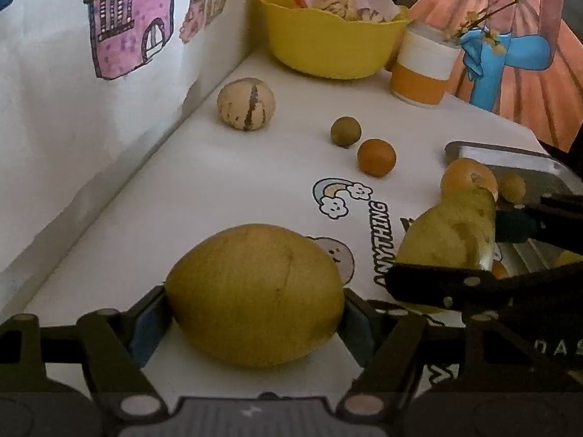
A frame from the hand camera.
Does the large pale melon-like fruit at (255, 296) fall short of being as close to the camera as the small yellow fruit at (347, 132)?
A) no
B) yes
A
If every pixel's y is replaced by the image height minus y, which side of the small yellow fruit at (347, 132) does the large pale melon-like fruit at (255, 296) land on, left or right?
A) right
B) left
B
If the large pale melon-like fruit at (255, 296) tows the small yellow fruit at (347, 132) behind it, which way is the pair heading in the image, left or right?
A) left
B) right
A
